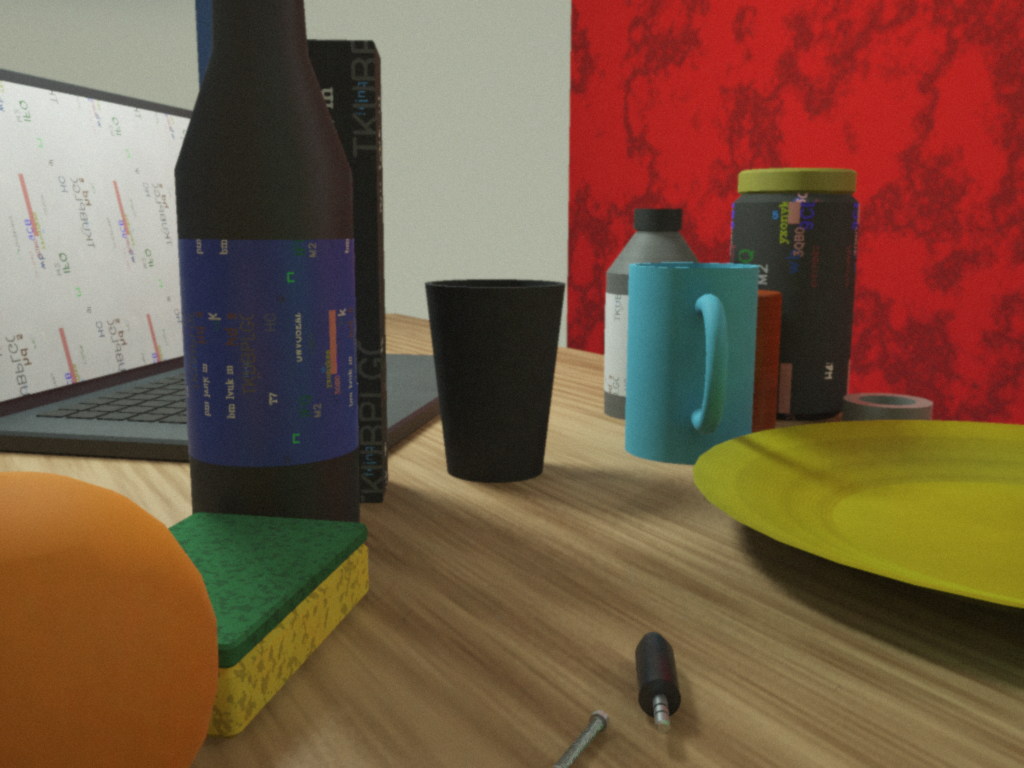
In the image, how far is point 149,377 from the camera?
0.68 metres

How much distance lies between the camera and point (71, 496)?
172 mm

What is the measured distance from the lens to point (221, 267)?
0.31 meters

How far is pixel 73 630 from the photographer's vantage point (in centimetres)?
15.2

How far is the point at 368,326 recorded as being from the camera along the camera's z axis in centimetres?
40.5

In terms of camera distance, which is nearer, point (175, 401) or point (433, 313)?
point (433, 313)

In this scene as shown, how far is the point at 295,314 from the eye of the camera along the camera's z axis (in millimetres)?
316

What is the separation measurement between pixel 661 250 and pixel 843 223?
0.359ft

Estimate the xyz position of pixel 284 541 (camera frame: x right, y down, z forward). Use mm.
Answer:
(-70, 48, 294)

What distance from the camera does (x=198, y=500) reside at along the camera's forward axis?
33.3 cm

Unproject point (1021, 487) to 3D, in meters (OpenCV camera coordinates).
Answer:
(0.230, 0.047, 0.433)

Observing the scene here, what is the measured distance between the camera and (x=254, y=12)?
1.020 feet

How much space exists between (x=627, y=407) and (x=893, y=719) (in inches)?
11.24

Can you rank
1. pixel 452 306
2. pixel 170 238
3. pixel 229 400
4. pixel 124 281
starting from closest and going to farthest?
1. pixel 229 400
2. pixel 452 306
3. pixel 124 281
4. pixel 170 238

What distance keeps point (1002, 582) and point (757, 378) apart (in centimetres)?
24.4

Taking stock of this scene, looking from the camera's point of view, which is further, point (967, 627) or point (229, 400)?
point (229, 400)

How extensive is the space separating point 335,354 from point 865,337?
0.78 meters
